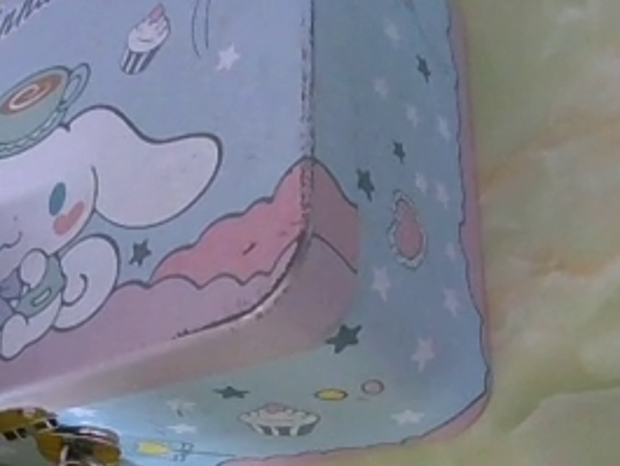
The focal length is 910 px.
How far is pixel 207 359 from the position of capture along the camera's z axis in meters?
0.161

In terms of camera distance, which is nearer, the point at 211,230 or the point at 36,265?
the point at 211,230

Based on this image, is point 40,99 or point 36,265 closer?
point 36,265

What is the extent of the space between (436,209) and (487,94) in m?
0.053

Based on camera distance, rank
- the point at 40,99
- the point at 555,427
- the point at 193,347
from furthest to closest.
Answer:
1. the point at 40,99
2. the point at 555,427
3. the point at 193,347

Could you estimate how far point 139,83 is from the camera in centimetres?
19.8

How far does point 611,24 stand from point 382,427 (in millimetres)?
109

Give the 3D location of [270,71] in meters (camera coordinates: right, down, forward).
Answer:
(-0.008, -0.029, 0.173)

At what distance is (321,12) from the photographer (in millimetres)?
177

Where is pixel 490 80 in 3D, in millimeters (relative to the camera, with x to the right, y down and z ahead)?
(44, -37, 243)

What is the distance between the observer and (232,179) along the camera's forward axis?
0.543 feet

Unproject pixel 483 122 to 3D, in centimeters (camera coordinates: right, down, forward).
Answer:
(4.2, -2.6, 23.8)

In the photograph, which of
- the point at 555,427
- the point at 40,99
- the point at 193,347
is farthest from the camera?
the point at 40,99

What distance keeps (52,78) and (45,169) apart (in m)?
0.028

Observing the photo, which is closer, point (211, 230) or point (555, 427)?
point (211, 230)

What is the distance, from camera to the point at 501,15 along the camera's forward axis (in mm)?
251

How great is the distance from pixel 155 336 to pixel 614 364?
0.307 ft

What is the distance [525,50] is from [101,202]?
0.380 feet

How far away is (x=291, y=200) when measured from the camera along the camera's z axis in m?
0.154

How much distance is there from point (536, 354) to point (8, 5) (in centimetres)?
16.9

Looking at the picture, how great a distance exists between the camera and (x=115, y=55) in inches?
8.21

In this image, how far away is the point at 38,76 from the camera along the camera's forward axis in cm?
22.8

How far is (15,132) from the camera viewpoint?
223mm
